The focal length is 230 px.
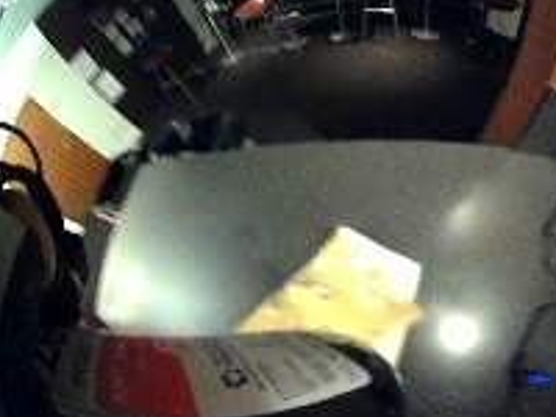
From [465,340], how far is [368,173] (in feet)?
1.268

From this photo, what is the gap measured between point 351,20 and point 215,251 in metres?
3.601

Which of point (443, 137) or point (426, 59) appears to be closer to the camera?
point (443, 137)

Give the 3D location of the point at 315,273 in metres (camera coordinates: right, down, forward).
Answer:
(0.063, 0.113, 0.378)

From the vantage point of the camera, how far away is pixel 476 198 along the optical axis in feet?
1.094

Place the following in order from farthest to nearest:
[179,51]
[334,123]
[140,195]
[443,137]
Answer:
[179,51] → [334,123] → [443,137] → [140,195]

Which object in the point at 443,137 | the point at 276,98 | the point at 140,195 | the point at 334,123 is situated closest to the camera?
the point at 140,195

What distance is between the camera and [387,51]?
2.203 meters

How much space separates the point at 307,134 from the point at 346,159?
1512 millimetres

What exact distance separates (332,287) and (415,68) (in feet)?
8.818

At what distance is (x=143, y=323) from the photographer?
0.506 metres

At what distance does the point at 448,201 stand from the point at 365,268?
0.218 m

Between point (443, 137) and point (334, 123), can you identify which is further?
point (334, 123)

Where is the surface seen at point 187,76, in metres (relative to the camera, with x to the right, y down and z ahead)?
(-1.709, -2.391, 3.517)

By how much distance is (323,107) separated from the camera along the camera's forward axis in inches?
79.89

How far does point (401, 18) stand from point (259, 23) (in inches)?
93.49

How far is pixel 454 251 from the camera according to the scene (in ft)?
1.053

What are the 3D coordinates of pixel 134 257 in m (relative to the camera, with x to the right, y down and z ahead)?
(-0.462, 0.162, 0.634)

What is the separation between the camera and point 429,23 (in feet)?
6.531

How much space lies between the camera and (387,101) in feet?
5.830

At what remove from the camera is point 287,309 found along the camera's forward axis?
36.1cm

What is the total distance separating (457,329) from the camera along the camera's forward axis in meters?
0.265

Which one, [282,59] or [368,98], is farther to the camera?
[282,59]
